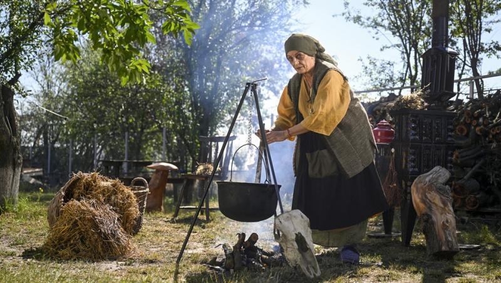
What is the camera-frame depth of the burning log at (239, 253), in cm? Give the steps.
Edges: (239, 232), (237, 270)
Physical size parallel to the image plane ≈ 28.6 cm
Size in pixels = sqrt((239 - 237)^2 + (270 - 232)^2) = 38 px
Focal length ≈ 510 px
Distance = focal length * physical size / size in pixels = 510 * 28.6 / 38 = 383.8 cm
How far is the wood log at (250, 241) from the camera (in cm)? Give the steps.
Edges: (257, 233), (244, 248)
Physical size parallel to the image plane ≈ 15.3 cm
Size in pixels = sqrt((257 - 244)^2 + (248 - 233)^2) = 20 px
Distance = focal length * physical size / size in pixels = 510 * 15.3 / 20 = 390.1 cm
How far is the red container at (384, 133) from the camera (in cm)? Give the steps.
Edges: (383, 119), (383, 143)
Physical size parallel to the image plane ≈ 26.7 cm
Size in pixels = 143 - 119 = 24 px
Distance = focal length * physical size / size in pixels = 510 * 26.7 / 24 = 567.4 cm
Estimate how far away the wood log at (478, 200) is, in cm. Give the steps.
Edges: (464, 203), (489, 198)
Physical size parallel to the image plane ≈ 33.6 cm
Size in pixels = sqrt((489 - 464)^2 + (203 - 198)^2) = 25 px
Distance = focal length * physical size / size in pixels = 510 * 33.6 / 25 = 685.4 cm
